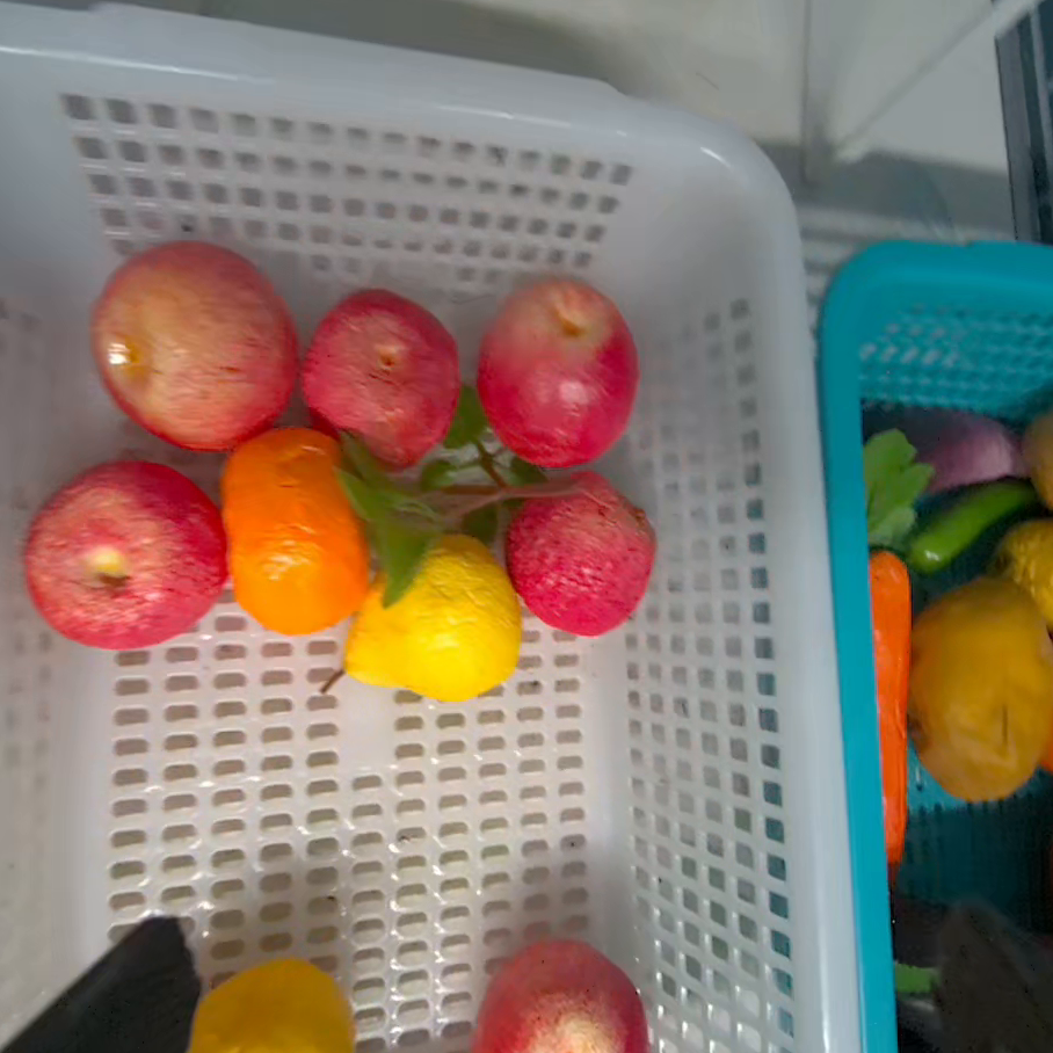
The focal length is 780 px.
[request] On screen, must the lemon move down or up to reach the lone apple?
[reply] down
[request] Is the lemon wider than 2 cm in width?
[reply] Yep.
